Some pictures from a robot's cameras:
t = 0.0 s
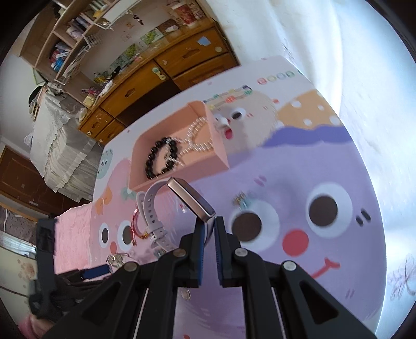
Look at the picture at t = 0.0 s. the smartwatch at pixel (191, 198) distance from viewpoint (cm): 11.0
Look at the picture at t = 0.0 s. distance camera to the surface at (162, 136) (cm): 31.9
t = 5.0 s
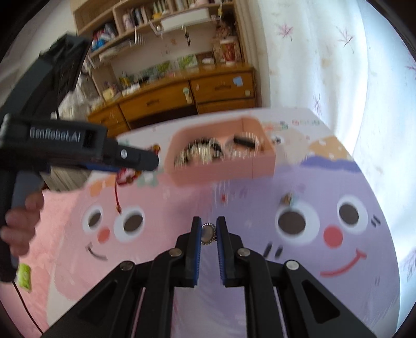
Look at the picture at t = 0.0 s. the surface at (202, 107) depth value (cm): 26.1
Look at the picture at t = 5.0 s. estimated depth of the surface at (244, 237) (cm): 18.6
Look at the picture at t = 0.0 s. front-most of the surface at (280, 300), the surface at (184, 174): surface at (280, 300)
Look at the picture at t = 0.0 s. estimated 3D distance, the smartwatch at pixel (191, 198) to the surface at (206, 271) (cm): 14.1
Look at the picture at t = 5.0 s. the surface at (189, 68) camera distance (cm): 102.4
